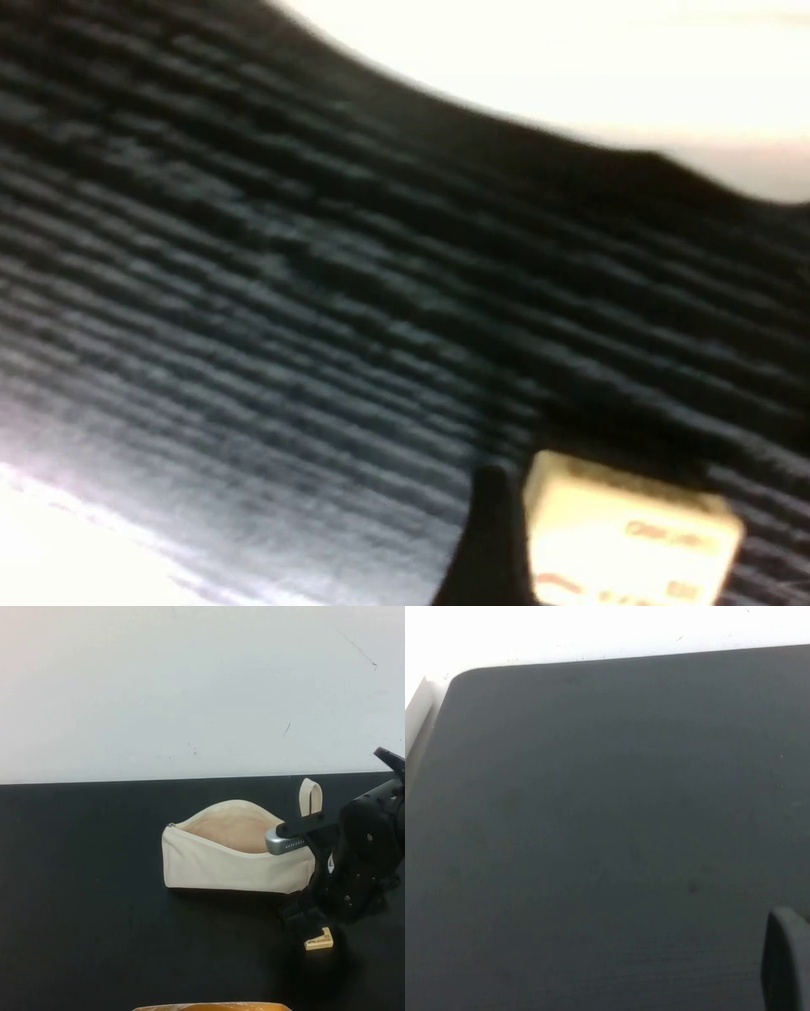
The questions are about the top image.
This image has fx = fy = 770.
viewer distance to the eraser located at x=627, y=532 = 134 millimeters
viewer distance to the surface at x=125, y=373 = 149 millimeters
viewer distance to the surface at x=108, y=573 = 153 millimeters
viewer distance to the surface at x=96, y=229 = 142 millimeters
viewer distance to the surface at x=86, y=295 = 145 millimeters
